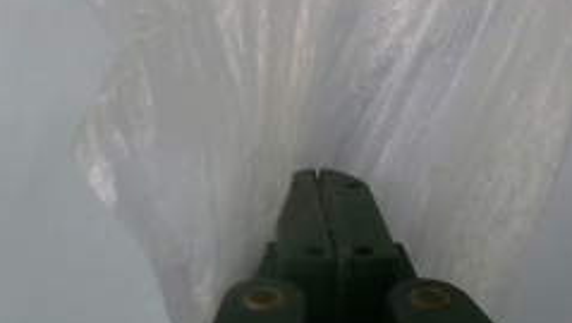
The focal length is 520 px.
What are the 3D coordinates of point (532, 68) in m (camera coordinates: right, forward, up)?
(0.047, 0.101, 0.018)

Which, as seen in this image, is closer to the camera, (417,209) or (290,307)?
(290,307)

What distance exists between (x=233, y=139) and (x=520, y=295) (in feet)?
0.23

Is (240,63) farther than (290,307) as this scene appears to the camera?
Yes

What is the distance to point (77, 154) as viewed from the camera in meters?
0.12

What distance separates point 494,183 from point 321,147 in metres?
0.04

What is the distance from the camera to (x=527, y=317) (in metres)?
0.11

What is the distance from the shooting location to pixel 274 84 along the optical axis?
0.377 feet

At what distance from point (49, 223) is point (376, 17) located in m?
0.09

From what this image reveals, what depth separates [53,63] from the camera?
0.419ft

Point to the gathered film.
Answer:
[333, 39]

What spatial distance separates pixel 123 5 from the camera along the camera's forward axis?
117 mm

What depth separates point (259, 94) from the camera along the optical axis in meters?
0.12

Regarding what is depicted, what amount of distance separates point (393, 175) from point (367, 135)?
0.034ft

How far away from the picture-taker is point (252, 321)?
6.7 cm

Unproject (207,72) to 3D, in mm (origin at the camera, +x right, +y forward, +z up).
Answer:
(-18, 116, 20)

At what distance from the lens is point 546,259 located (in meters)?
0.11
